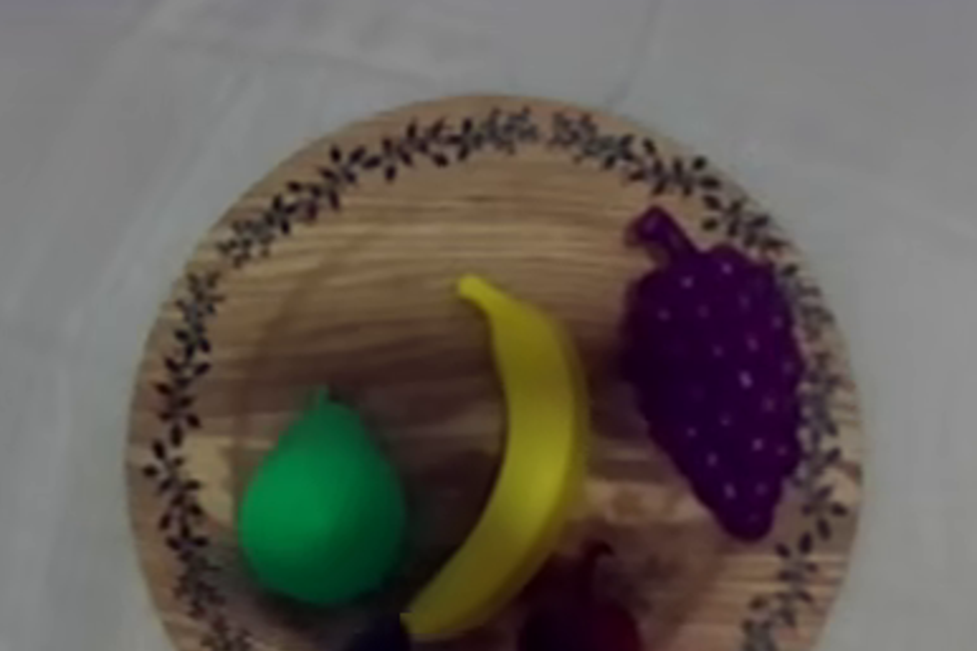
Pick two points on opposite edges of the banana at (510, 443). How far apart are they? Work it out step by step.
Real span: about 12.2 cm
Edge pixels: (482, 621), (532, 308)
Span in the image = sqrt((532 - 482)^2 + (621 - 308)^2) = 317 px
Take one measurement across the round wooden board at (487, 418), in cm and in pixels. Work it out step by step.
Real span: about 30.7 cm
Edge pixels: (131, 407), (860, 431)
Span in the image = sqrt((860 - 131)^2 + (431 - 407)^2) = 729 px
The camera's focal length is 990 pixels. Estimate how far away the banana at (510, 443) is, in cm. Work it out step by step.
Depth = focal length * real span / span in the image = 990 * 12.2 / 317 = 38.1 cm
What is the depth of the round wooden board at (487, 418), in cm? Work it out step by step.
Depth = focal length * real span / span in the image = 990 * 30.7 / 729 = 41.7 cm
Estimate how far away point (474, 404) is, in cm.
40.5
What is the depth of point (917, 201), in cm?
40.8
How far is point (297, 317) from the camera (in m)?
0.408
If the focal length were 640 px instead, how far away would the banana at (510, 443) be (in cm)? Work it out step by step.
Depth = focal length * real span / span in the image = 640 * 12.2 / 317 = 24.6 cm
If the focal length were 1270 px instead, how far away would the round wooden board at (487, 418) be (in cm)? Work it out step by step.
Depth = focal length * real span / span in the image = 1270 * 30.7 / 729 = 53.5 cm
